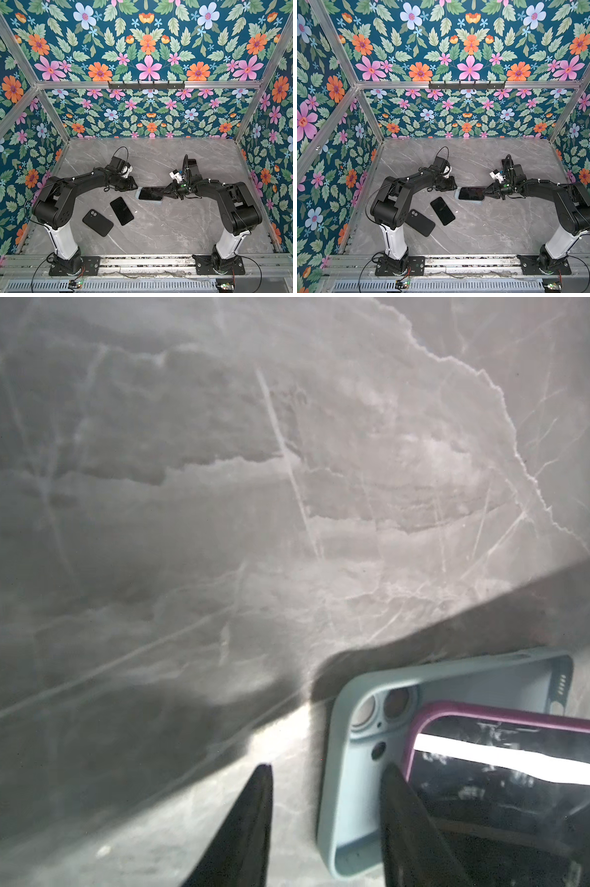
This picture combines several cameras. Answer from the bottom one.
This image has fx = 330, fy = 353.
<question>Sideways distance, fingertips to the light-blue phone case near (345, 757)? In cm, please.</question>
<answer>right 0.7 centimeters</answer>
<question>Along the gripper's pointing direction, how far is the fingertip plane from the light-blue phone case near (345, 757)? In cm, please.</question>
<answer>1.9 centimeters</answer>
